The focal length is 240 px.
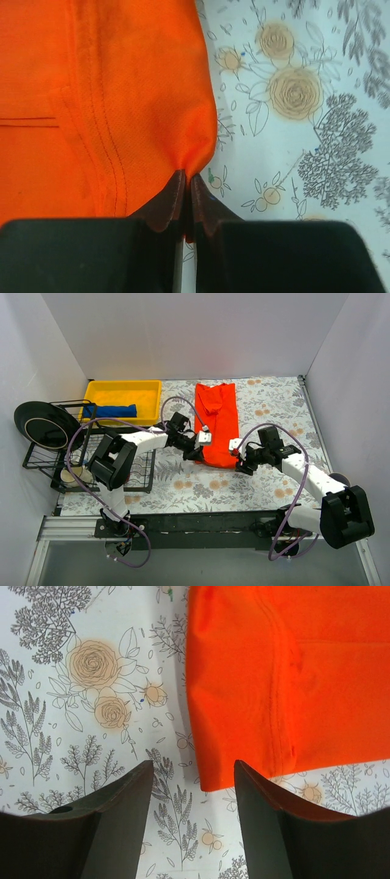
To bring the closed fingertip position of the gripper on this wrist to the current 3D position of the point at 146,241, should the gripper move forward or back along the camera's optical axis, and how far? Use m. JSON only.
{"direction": "back", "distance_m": 0.107}

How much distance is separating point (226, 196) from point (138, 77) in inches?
3.94

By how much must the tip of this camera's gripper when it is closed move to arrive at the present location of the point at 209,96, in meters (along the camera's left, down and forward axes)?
(-0.013, -0.051, 0.001)

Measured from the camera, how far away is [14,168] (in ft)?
0.53

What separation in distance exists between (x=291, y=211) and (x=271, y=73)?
0.10m

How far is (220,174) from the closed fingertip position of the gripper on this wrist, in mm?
32

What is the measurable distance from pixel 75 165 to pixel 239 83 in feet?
0.42

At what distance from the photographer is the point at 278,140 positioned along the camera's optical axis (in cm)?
17.4

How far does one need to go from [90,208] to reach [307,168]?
0.16 m

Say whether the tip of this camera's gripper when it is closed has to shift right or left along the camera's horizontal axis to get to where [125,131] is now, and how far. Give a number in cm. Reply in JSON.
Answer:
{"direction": "left", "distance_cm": 3.7}

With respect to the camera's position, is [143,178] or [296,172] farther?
[296,172]

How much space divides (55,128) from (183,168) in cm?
9.1

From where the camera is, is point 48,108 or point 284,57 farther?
point 284,57

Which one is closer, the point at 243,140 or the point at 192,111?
the point at 192,111

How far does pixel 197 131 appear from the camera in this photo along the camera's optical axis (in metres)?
0.15

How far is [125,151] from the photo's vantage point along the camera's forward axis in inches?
5.71

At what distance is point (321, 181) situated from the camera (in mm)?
174

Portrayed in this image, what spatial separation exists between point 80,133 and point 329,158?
0.17m

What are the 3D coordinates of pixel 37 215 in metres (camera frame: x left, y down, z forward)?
(0.104, 0.046, 0.161)

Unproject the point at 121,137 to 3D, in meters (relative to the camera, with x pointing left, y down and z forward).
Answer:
(0.042, -0.007, 0.143)

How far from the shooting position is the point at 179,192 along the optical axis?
110 millimetres

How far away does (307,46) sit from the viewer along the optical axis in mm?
179

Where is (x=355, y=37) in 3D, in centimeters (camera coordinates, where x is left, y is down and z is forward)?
(-12.6, -8.4, 18.0)

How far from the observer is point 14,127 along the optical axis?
0.16 m

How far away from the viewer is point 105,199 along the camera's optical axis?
0.15 metres
